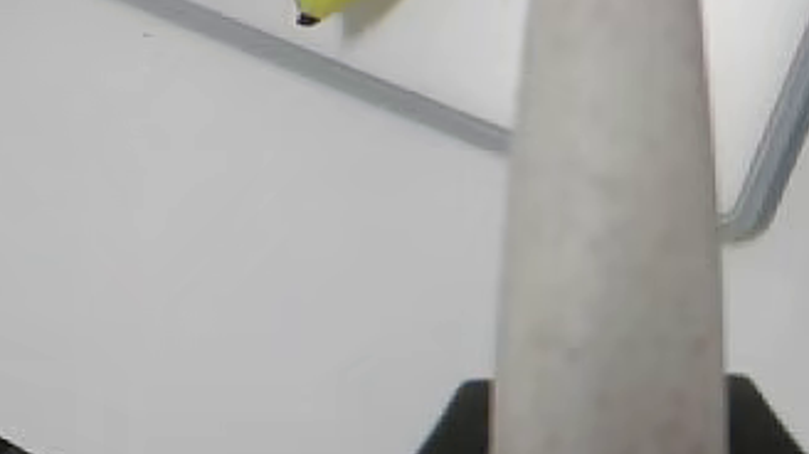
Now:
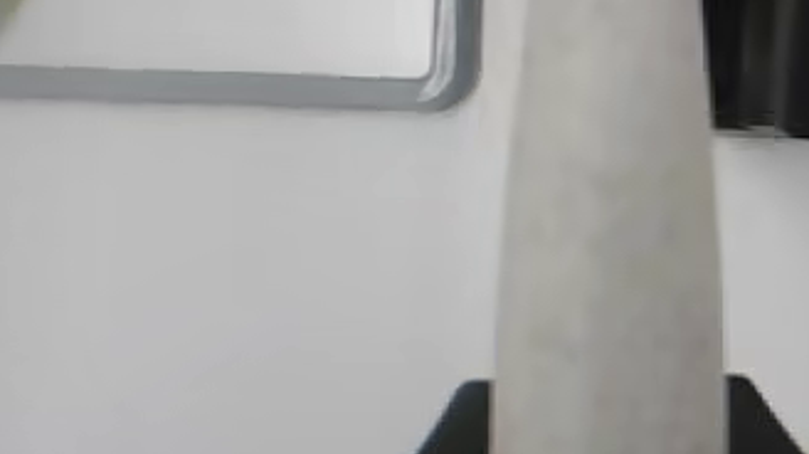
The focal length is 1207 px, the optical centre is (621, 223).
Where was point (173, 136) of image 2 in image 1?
[475, 178]
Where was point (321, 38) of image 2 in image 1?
hidden
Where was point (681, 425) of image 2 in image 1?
moved
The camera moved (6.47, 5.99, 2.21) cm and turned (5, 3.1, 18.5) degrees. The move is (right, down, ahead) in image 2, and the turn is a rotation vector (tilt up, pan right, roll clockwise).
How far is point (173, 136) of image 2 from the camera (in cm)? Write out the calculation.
Match in image 1: (475, 178)
Lens distortion: small
Corrected for the turn = (475, 178) rotated by (-5, -3.1, -18.5) degrees = (419, 341)
Parallax in x = 419 − 173 = 246 px
Pixels from centre = 419 − 621 = -202 px
Depth = (focal length × move right − pixels from centre × move ahead) ÷ parallax = (1207 × 6.47 − (-202) × 2.21) ÷ 246 = (7809.29 − (-446.42)) ÷ 246 = 8255.71 ÷ 246 = 33.6 cm
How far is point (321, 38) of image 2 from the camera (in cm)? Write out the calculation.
Match in image 1: hidden, so can't triangulate
Depth by eye ≈ 32.4 cm
